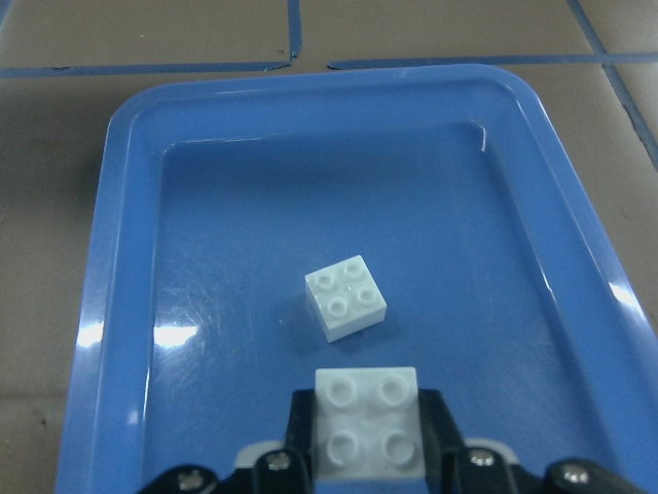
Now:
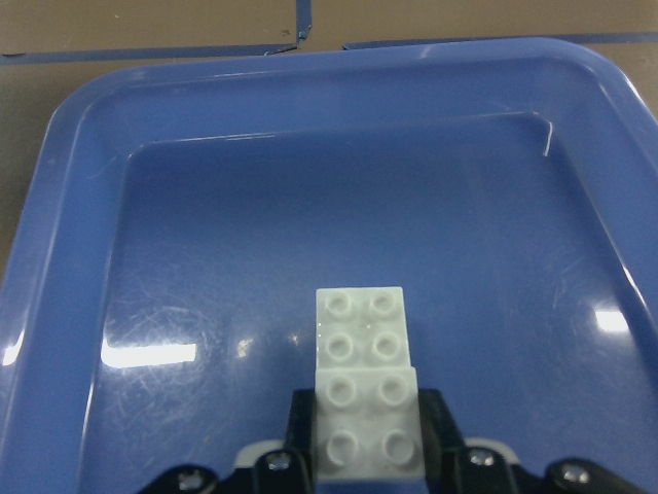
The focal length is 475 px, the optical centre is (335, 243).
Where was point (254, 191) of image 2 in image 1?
[262, 180]
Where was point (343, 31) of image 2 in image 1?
[328, 51]
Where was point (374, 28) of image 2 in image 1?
[352, 49]
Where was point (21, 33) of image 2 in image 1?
[63, 49]
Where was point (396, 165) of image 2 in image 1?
[368, 160]
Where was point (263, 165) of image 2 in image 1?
[268, 160]
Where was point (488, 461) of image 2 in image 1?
on the gripper
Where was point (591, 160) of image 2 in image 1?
[511, 157]
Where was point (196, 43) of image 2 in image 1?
[210, 60]
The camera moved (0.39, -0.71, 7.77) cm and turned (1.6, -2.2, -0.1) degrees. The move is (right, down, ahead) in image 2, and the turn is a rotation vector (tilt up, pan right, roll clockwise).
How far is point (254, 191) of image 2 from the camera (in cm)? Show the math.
In image 1: (262, 180)
Lens distortion: small
With the camera's turn undone = (262, 180) rotated by (-1.6, 2.2, 0.1) degrees = (281, 194)
Disparity in x = 281 − 254 = 27 px
Pixels from centre = 281 − 335 = -54 px
Depth = (focal length × move right − pixels from centre × move ahead) ÷ disparity = (475 × 0.39 − (-54) × 7.77) ÷ 27 = (185.25 − (-419.58)) ÷ 27 = 604.83 ÷ 27 = 22.4 cm
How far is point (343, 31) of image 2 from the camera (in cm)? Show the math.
In image 1: (328, 51)
Lens distortion: small
With the camera's turn undone = (328, 51) rotated by (-1.6, 2.2, 0.1) degrees = (347, 66)
Disparity in y = 66 − 31 = 35 px
Pixels from centre = 66 − 243 = -177 px
Depth = (focal length × move down − pixels from centre × move ahead) ÷ disparity = (475 × (-0.71) − (-177) × 7.77) ÷ 35 = (-337.25 − (-1375.29)) ÷ 35 = 1038.04 ÷ 35 = 29.7 cm
